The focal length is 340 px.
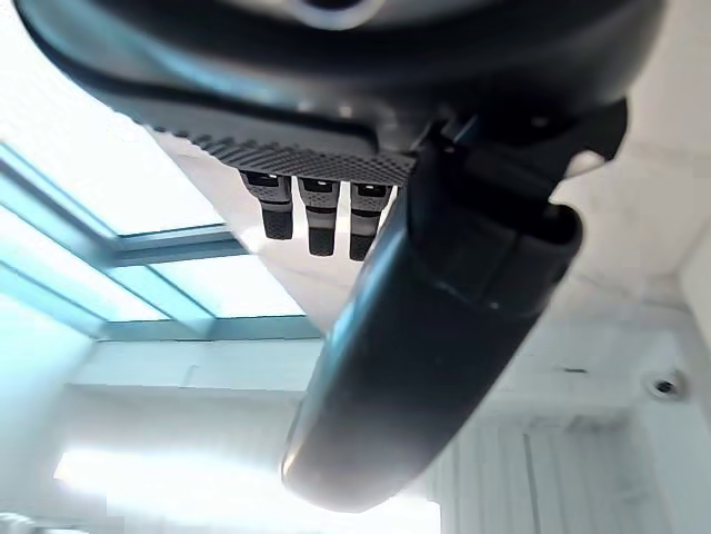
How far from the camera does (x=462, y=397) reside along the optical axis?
0.217ft

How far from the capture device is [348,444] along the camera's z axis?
0.07 metres

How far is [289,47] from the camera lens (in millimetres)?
53

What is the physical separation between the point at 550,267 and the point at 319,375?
5.2 centimetres

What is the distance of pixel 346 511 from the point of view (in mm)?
85

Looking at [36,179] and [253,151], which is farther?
[36,179]

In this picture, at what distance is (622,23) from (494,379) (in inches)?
2.31

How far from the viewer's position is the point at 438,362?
0.203 feet

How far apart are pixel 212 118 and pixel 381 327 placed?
51 mm

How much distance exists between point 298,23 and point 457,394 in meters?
0.07

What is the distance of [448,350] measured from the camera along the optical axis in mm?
61

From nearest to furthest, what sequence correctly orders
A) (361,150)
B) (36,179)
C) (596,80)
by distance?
(596,80) → (361,150) → (36,179)

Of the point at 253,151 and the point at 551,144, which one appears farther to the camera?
the point at 253,151

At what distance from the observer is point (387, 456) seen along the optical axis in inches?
2.93

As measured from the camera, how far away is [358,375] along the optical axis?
0.07 meters

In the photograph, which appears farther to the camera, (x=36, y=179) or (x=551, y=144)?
(x=36, y=179)

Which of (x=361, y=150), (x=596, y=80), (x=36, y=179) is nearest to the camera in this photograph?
(x=596, y=80)

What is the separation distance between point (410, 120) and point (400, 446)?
66mm

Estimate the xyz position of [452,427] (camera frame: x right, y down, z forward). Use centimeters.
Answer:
(1.7, 3.1, 7.1)

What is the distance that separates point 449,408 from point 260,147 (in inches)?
2.68

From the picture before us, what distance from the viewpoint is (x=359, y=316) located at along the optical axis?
63 millimetres

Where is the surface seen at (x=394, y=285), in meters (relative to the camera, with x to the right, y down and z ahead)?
(0.004, 0.001, 0.058)

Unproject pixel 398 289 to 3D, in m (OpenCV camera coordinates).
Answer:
(0.005, 0.002, 0.058)
